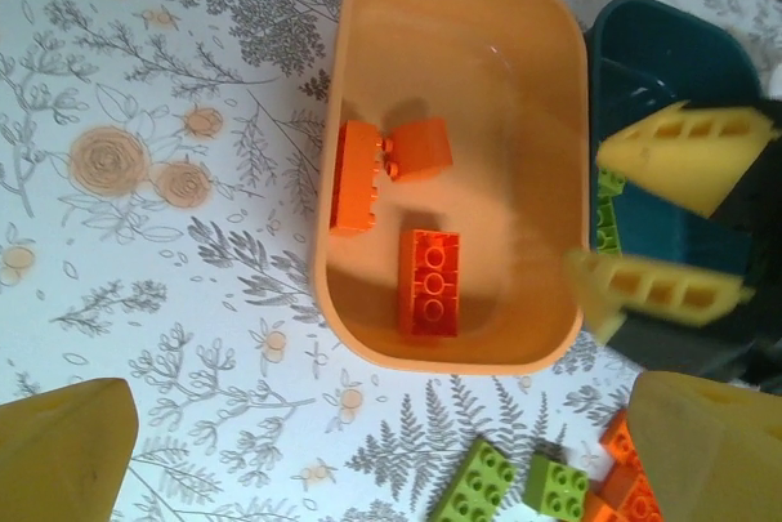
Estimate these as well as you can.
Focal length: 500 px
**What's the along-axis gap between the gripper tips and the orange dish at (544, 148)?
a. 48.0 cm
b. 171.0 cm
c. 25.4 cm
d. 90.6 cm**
c.

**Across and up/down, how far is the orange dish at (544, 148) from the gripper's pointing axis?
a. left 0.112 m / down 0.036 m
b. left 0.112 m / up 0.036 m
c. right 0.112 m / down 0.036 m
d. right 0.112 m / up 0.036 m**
c.

